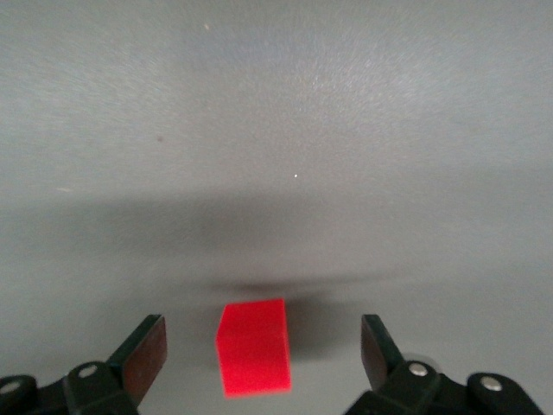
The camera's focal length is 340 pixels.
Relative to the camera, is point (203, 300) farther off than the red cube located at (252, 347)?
yes
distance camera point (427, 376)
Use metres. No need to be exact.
0.10 m
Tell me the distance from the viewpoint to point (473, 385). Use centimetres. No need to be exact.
10 cm
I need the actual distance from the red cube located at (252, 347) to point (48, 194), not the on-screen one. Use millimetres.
142 mm
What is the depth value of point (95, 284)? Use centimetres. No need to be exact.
20 cm
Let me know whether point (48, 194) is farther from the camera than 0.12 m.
yes
